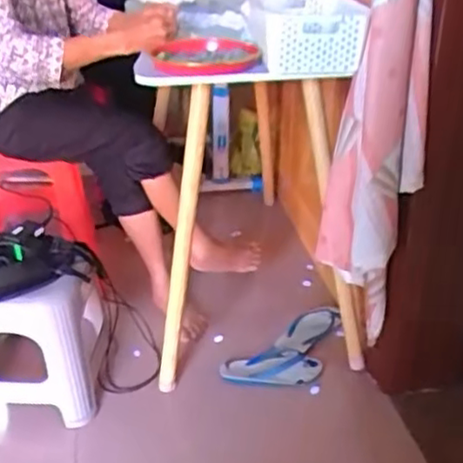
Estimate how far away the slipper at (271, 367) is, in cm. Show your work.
Opposite edges: (220, 367), (323, 367)
Physical size parallel to the image plane ≈ 25.1 cm
Size in pixels = 323 - 220 = 103 px
Focal length ≈ 660 px
Depth = focal length × physical size / size in pixels = 660 × 25.1 / 103 = 160.8 cm
